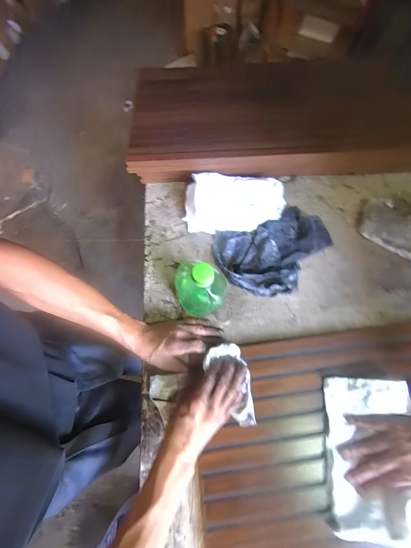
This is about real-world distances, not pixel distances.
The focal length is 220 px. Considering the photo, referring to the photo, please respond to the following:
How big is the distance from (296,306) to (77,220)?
1.62 m

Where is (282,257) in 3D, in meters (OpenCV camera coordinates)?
(0.171, -0.038, 0.475)

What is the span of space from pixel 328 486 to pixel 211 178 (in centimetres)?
63.0

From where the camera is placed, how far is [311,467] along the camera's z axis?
1.150ft

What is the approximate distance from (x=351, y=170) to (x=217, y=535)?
782mm

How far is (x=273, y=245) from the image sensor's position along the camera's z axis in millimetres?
480

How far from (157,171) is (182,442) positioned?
1.808ft

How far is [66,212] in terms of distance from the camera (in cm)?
157.6

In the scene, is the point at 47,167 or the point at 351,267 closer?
the point at 351,267

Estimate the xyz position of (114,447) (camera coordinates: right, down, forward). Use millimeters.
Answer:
(-196, 377, 476)

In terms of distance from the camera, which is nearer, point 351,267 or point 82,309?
point 82,309

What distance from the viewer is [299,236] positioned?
47.9cm

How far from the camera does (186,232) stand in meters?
0.53

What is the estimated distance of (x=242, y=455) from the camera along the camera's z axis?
0.36 meters

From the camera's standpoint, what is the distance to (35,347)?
0.28 metres

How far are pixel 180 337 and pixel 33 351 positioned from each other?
21.0 cm

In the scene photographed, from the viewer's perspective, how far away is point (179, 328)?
408 millimetres

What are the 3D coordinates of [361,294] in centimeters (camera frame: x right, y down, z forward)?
(33.3, 4.2, 45.5)

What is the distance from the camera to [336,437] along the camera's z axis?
35.6 cm

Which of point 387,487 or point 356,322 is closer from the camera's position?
point 387,487

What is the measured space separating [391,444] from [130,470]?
113.5 cm

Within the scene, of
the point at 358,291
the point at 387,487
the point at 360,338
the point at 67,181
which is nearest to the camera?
the point at 387,487

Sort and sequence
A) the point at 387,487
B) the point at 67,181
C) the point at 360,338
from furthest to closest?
1. the point at 67,181
2. the point at 360,338
3. the point at 387,487
